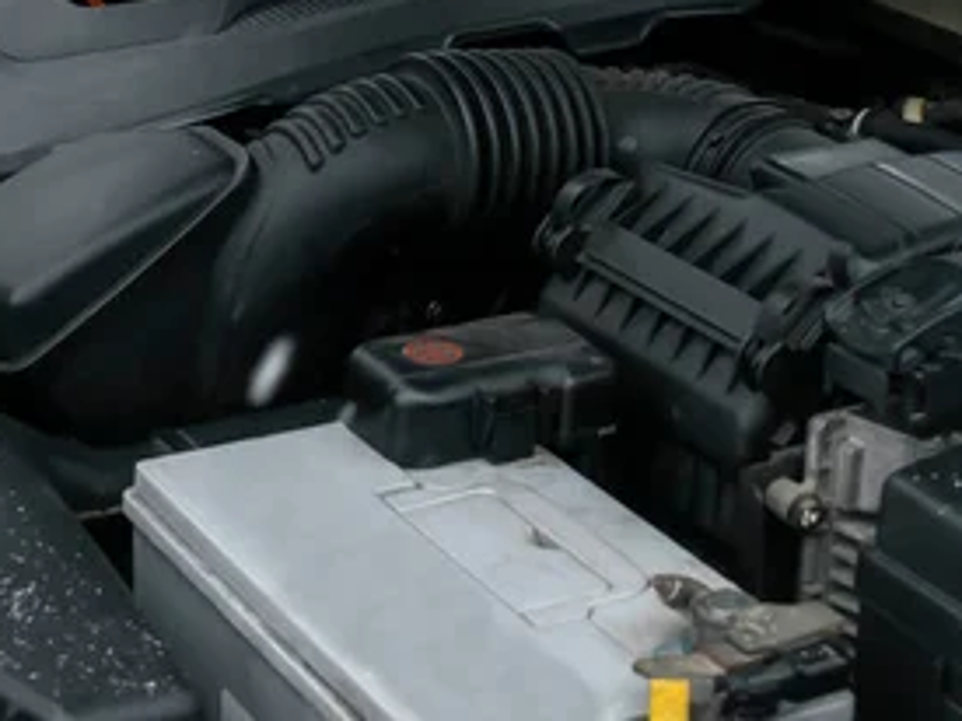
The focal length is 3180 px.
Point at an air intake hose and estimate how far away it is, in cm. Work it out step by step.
Pixel: (446, 176)
Edge pixels: (215, 267), (746, 92)
Apparent size = √((746 − 215)² + (267 − 92)²) = 559 px
Actual size ≈ 29.2 cm
Depth = focal length × actual size ÷ apparent size = 3180 × 29.2 ÷ 559 = 166.1 cm
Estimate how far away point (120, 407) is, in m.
1.635
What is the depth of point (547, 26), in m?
1.782
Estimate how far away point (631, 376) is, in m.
1.545
